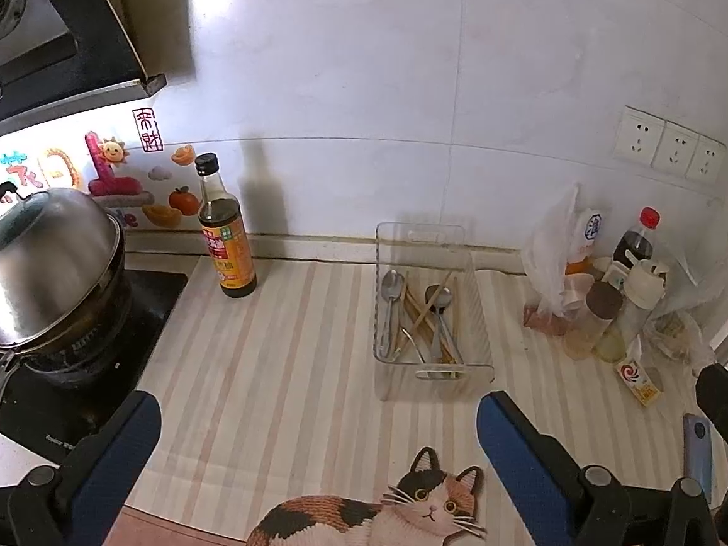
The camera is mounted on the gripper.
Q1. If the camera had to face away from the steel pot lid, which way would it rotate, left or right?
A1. right

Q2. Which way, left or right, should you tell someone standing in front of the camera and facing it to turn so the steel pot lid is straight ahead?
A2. right

